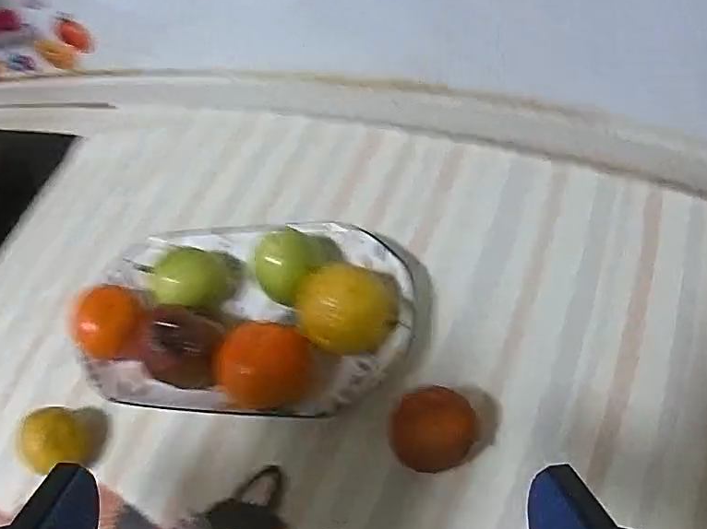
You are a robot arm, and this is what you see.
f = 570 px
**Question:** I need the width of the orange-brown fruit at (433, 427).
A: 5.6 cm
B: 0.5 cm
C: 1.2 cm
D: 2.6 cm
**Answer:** A: 5.6 cm

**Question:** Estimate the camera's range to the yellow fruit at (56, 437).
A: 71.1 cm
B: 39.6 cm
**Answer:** B: 39.6 cm

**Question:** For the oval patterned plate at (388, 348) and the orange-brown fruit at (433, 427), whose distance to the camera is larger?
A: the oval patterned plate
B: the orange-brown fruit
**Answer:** A: the oval patterned plate

